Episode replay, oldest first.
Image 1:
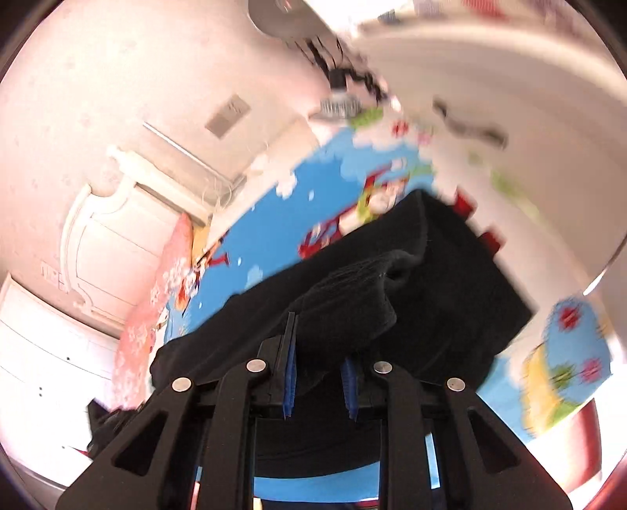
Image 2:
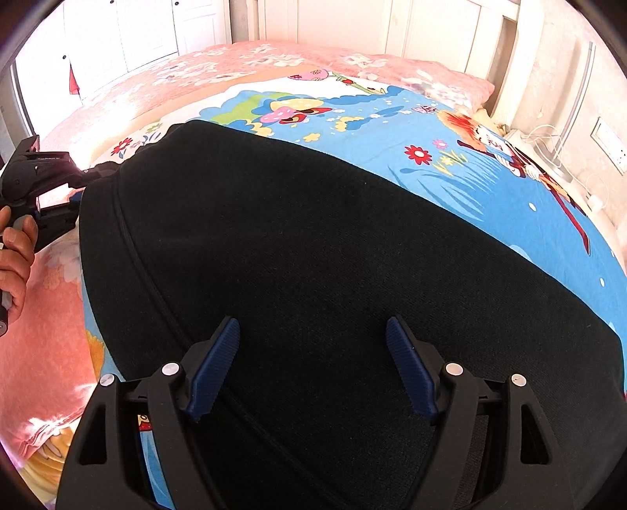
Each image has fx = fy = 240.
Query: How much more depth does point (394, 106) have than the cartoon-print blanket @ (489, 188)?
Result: around 11.8 cm
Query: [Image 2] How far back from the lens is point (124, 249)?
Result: around 13.8 cm
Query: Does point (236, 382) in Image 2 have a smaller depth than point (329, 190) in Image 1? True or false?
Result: true
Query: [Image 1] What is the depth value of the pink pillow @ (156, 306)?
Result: around 87.6 cm
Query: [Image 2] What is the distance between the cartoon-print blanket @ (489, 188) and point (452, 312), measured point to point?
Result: around 17.7 cm
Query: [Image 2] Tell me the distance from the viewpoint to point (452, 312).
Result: around 11.3 cm
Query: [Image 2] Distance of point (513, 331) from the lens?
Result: around 10.4 cm
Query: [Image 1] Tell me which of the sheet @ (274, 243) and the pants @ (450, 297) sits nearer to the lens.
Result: the pants
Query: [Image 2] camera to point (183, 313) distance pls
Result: around 11.7 cm
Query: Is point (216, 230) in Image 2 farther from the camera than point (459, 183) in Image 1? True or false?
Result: false
